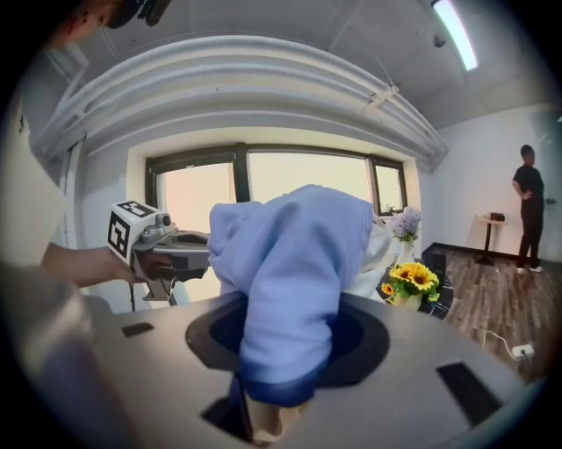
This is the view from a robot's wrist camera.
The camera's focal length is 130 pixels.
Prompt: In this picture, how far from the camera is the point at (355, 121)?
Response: 1.144 metres

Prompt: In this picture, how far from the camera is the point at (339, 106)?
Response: 0.946 metres

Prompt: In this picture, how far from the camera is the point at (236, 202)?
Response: 1.131 metres

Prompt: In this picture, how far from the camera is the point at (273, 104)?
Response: 0.899 metres

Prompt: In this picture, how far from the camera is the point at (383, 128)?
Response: 1.223 metres

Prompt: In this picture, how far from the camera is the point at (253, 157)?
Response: 1.224 metres

